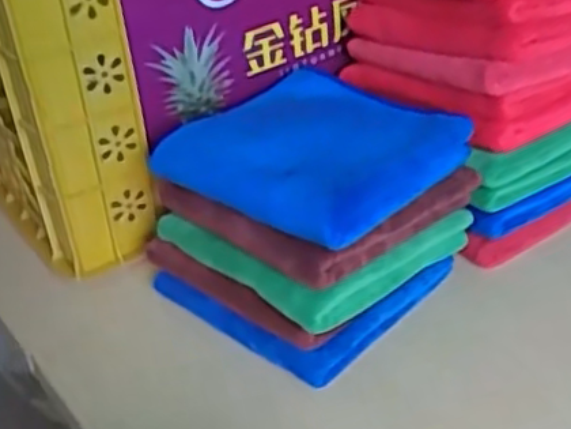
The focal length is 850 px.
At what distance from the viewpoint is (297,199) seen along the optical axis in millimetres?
561

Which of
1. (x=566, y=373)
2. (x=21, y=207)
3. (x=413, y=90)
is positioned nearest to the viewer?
(x=566, y=373)

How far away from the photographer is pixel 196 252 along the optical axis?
63.4cm

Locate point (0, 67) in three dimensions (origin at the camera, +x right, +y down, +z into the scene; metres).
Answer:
(-0.218, -0.113, 0.650)

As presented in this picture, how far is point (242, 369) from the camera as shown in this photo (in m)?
0.604

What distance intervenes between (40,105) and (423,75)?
0.989ft

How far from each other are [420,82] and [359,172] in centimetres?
14.2

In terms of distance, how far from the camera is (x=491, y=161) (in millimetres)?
640

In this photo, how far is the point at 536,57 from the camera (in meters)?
0.624

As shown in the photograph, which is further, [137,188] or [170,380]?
[137,188]

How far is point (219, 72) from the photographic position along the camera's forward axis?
700 mm

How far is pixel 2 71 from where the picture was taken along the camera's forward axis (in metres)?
0.652

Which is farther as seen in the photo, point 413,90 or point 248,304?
point 413,90

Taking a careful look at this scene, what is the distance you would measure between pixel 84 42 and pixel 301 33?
0.193 metres

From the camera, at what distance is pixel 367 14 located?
0.739 metres

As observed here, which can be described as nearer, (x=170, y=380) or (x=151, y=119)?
(x=170, y=380)

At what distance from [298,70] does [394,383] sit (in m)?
0.284

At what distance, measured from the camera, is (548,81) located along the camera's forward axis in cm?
64.2

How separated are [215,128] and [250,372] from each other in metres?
0.179

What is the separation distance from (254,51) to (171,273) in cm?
19.7

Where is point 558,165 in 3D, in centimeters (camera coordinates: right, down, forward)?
(22.4, -4.0, 68.5)

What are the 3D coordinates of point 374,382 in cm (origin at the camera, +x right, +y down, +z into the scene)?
(6.2, 11.6, 59.4)

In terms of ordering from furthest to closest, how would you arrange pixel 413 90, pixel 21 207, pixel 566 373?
pixel 21 207
pixel 413 90
pixel 566 373
